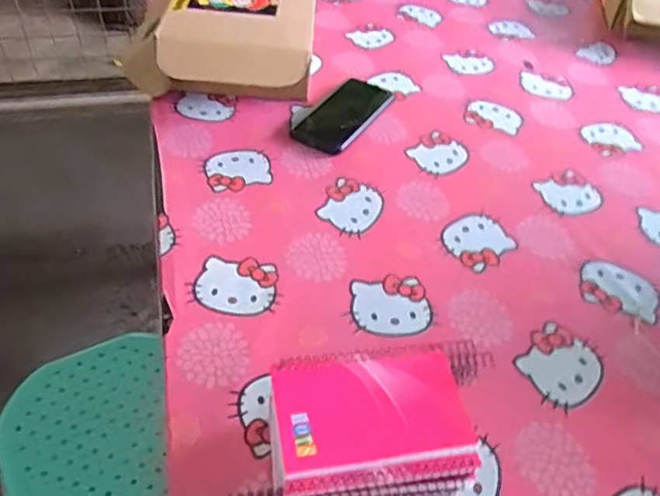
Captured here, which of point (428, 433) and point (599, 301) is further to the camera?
point (599, 301)

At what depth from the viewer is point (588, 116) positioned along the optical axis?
2.781 ft

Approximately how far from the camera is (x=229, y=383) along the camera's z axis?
50.0cm

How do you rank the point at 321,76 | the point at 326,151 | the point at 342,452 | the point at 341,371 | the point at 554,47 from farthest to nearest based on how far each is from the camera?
the point at 554,47
the point at 321,76
the point at 326,151
the point at 341,371
the point at 342,452

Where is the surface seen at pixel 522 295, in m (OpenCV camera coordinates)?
(0.198, 0.049, 0.598)

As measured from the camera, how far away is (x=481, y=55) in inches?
37.49

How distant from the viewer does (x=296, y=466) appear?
36.7 centimetres

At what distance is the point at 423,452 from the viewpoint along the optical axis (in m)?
0.380

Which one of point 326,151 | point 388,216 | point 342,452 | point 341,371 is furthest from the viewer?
point 326,151

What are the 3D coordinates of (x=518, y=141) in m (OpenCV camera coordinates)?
(0.258, -0.146, 0.796)

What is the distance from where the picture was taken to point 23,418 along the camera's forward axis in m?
0.742

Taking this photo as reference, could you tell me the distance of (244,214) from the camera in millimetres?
648

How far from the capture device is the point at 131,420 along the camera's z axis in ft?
2.457

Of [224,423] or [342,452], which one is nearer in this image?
[342,452]

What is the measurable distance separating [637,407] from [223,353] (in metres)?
0.373

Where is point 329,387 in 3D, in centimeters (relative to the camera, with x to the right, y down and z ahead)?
(0.0, 9.8, 40.8)

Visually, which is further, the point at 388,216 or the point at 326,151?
the point at 326,151

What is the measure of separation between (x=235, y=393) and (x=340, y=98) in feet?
1.536

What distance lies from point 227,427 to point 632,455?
338mm

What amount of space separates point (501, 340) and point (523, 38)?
0.658 m

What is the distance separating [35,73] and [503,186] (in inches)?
46.19

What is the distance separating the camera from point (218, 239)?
2.019ft

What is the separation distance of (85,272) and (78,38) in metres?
0.651
